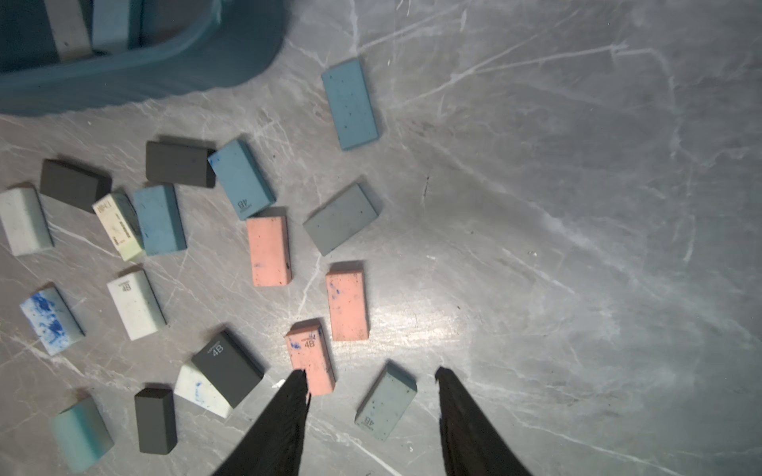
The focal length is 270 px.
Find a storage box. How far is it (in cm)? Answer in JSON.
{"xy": [144, 79], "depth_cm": 13.8}
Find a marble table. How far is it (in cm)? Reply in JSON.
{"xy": [577, 206], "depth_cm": 16.7}
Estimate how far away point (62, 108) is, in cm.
17.4
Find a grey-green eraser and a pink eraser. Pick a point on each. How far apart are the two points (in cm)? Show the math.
Grey-green eraser: pixel (386, 406), depth ≈ 18.6 cm
Pink eraser: pixel (310, 356), depth ≈ 18.6 cm
Difference across the image ≈ 6.2 cm
Depth difference = 18.6 - 18.6 = 0.0 cm
Straight-line distance = √(difference across the image² + depth difference²) = √(6.2² + 0.0²) = 6.2 cm
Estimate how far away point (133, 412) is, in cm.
21.8
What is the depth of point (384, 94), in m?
0.171
